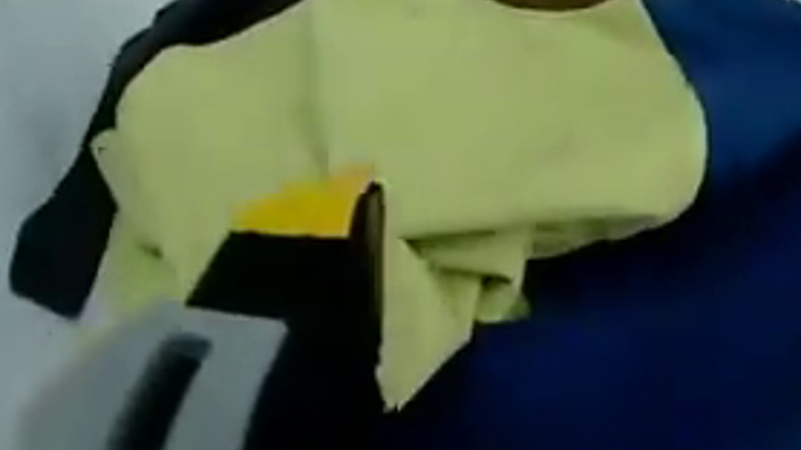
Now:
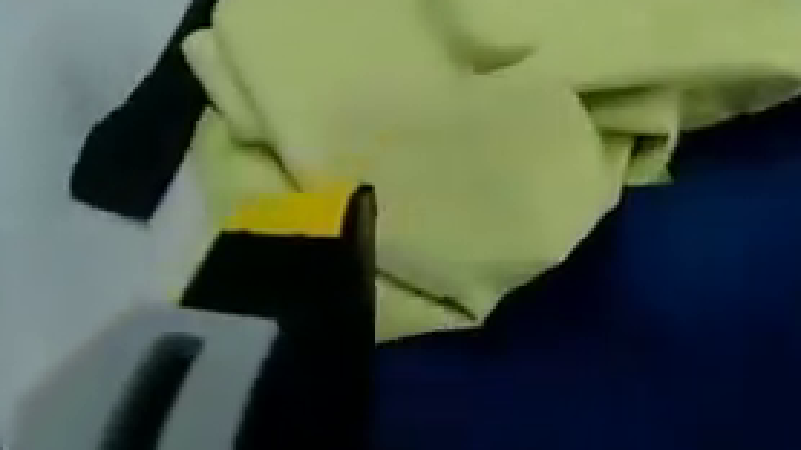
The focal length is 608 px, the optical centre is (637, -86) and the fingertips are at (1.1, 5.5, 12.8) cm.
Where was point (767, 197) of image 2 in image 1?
[628, 330]
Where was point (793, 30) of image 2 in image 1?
[649, 160]
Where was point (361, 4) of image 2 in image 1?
[244, 106]
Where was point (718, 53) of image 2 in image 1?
[568, 185]
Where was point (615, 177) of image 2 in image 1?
[463, 316]
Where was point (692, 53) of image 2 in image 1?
[541, 185]
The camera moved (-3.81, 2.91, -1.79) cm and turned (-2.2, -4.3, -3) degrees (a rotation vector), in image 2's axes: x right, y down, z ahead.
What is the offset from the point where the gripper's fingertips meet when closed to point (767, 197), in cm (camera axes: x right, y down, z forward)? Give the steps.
Match in image 1: (628, 330)
Lens distortion: too large to triangulate
Depth by eye ≈ 17.0 cm
Right of the camera ≈ 4.0 cm
Down from the camera ≈ 8.7 cm
From the fingertips = (right, down, depth) − fingertips = (4.0, 8.7, 17.0) − (1.1, 5.5, 12.8) = (2.9, 3.2, 4.2) cm
If I closed now, would that point be between the fingertips? no
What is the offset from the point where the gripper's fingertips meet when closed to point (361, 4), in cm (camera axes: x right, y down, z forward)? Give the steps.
Match in image 1: (244, 106)
Lens distortion: too large to triangulate
Depth by eye ≈ 27.5 cm
Right of the camera ≈ -13.6 cm
Down from the camera ≈ 4.4 cm
From the fingertips = (right, down, depth) − fingertips = (-13.6, 4.4, 27.5) − (1.1, 5.5, 12.8) = (-14.7, -1.1, 14.7) cm
If I closed now, would that point be between the fingertips? no
